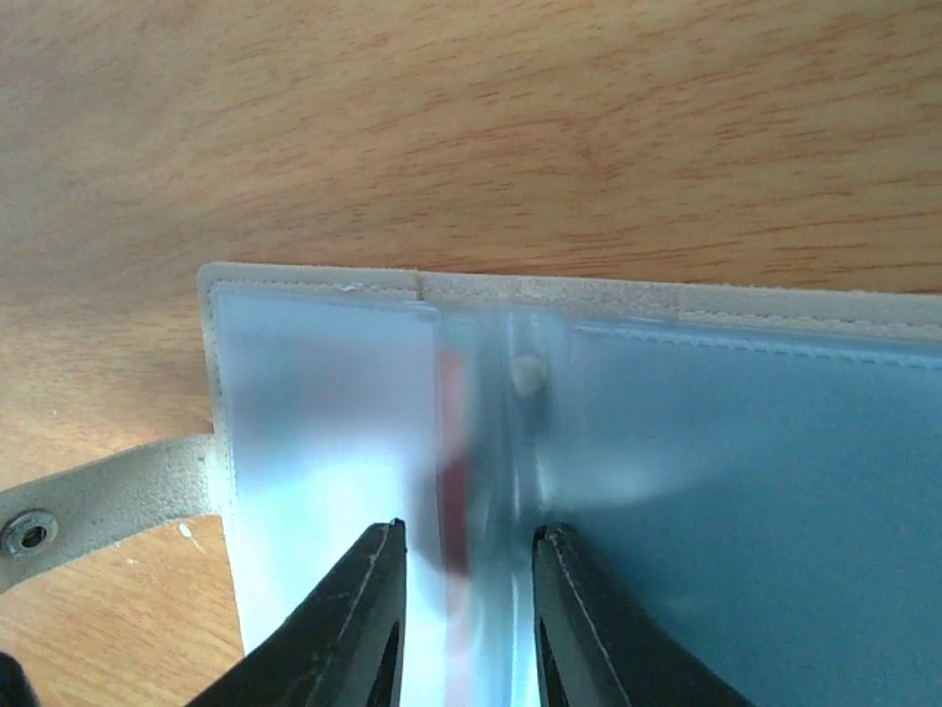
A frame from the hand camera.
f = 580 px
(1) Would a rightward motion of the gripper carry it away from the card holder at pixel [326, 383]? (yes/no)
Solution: Yes
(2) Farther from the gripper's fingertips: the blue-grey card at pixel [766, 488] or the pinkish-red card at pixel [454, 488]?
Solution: The blue-grey card
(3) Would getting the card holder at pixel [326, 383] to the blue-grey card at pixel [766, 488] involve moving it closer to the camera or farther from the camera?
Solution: Closer
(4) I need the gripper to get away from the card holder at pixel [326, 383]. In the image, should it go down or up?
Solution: Down
